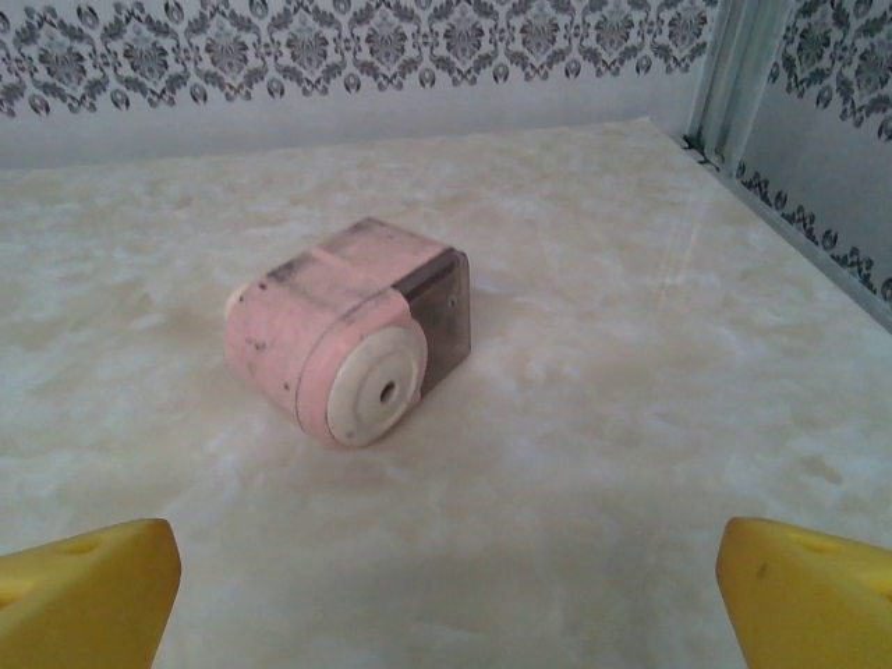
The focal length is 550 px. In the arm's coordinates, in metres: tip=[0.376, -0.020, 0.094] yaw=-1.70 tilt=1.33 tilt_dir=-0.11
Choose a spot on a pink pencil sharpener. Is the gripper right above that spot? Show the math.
Pink pencil sharpener: pixel (349, 349)
Where the gripper would land: below the image
Offset right in the image ≈ -0.035 m
Offset up in the image ≈ 0.088 m
Image right, in the arm's axes = (cos(yaw), sin(yaw)) = (cos(-1.70), sin(-1.70)) = (-0.129, -0.992)
Image up, in the arm's axes = (-sin(yaw), cos(yaw)) = (0.992, -0.129)
Move = offset right × image right + offset up × image up = -0.035 × (-0.129, -0.992) + 0.088 × (0.992, -0.129) = (0.092, 0.023) m
Target = tip + move = (0.376, -0.020) + (0.092, 0.023) = (0.468, 0.003) m
Distance to move = √(0.092² + 0.023²) = 0.095 m
Lined up (within 0.02 m)? 0.095 ≥ 0.02, so no
